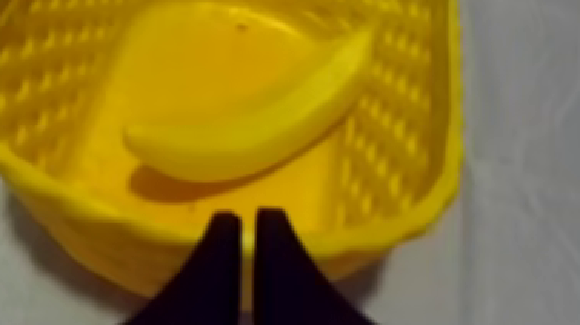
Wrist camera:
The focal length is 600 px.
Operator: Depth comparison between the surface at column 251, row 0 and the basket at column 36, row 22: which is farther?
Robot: The surface at column 251, row 0
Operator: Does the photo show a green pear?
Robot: No
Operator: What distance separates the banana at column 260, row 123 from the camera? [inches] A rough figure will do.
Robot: Roughly 11 inches
